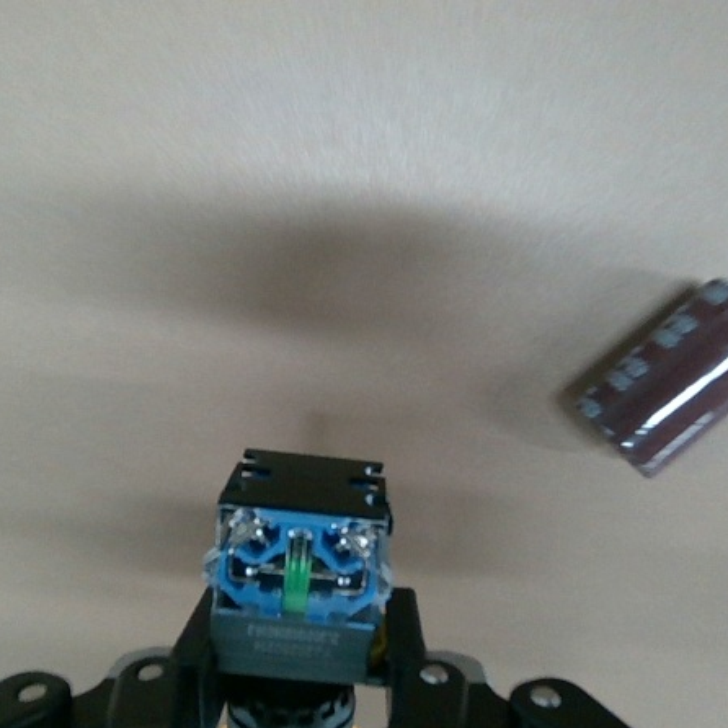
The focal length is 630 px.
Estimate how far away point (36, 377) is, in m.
0.192
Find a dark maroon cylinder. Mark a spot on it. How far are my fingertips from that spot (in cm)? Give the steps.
Where the fingertips would meet: at (313, 624), depth ≈ 16.4 cm
Dark maroon cylinder: at (686, 374), depth ≈ 16.5 cm
Ahead = object depth - fingertip depth = 16.5 - 16.4 = 0.1 cm
Right of the fingertips ≈ 9.8 cm
Down from the fingertips ≈ -6.5 cm
Total distance = sqrt(ahead^2 + right^2 + down^2) = sqrt(0.1^2 + 9.8^2 + (-6.5)^2) = 11.8 cm
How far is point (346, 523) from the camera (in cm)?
13.1
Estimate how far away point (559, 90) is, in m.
0.166
